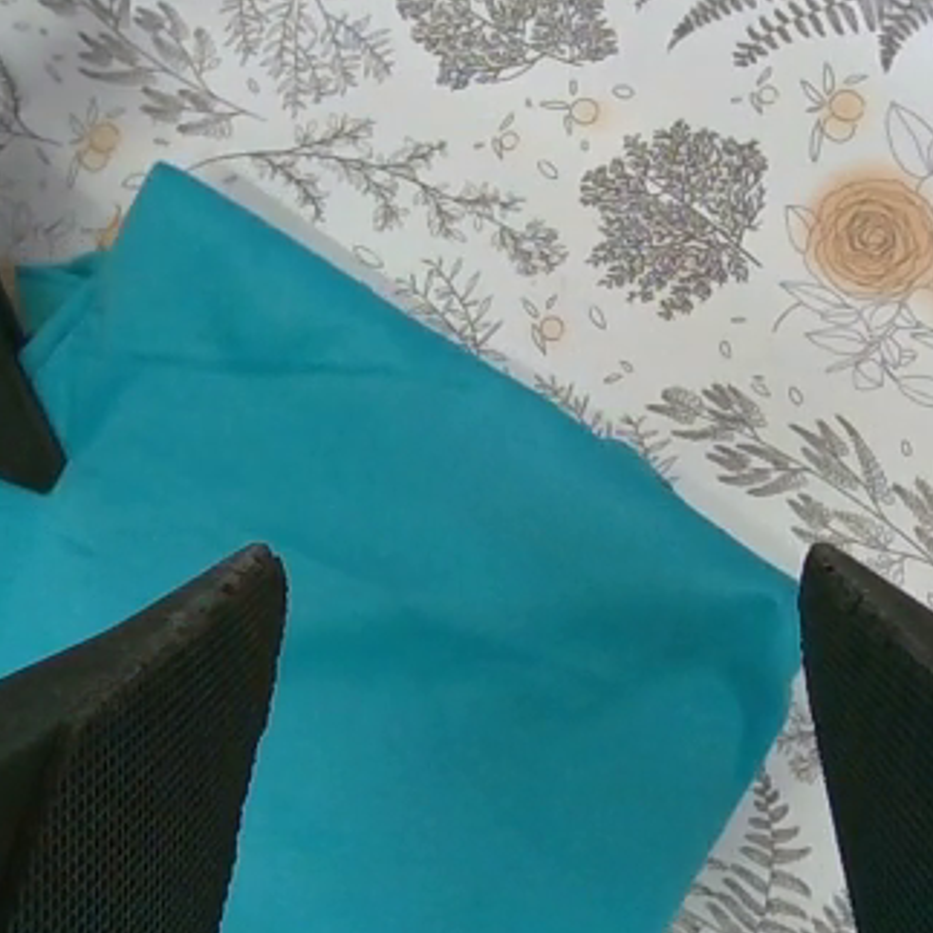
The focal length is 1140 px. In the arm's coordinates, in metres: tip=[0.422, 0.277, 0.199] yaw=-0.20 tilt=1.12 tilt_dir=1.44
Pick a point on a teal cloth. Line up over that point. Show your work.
Teal cloth: at (535, 686)
Spot straight below the gripper: (622, 642)
Error right in the image ≈ -0.023 m
Error up in the image ≈ -0.012 m
Image right, in the arm's axes = (cos(yaw), sin(yaw)) = (cos(-0.20), sin(-0.20)) = (0.980, -0.199)
Image up, in the arm's axes = (-sin(yaw), cos(yaw)) = (0.199, 0.980)
Move = error right · image right + error up · image up = -0.023 · (0.980, -0.199) + (-0.012) · (0.199, 0.980) = (-0.025, -0.007) m
New position = tip + move = (0.422, 0.277) + (-0.025, -0.007) = (0.397, 0.270) m
Length of the move = √((-0.025)² + (-0.007)²) = 0.026 m
Lined up before the move (within 0.02 m)? 0.026 ≥ 0.02, so no
